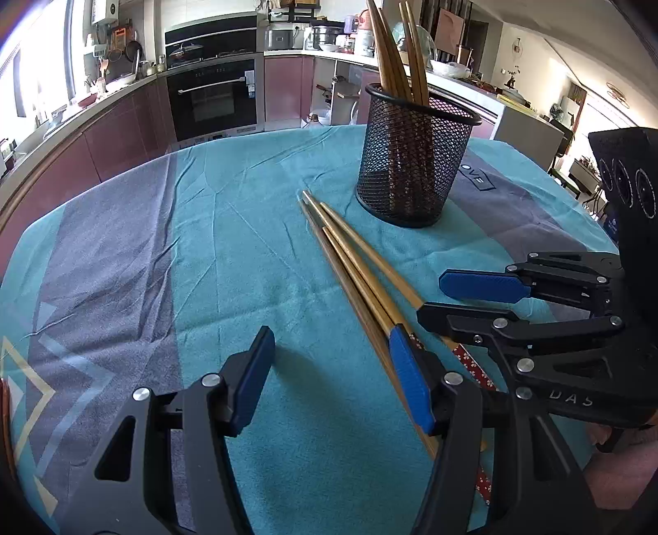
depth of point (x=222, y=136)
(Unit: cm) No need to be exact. approximately 190 centimeters
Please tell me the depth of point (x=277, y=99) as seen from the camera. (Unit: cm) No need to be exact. approximately 184 centimeters
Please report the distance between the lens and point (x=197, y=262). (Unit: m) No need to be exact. approximately 0.15 meters
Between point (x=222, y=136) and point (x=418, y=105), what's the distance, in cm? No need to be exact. approximately 230 centimeters
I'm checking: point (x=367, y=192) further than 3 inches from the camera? yes
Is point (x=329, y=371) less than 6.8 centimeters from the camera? no
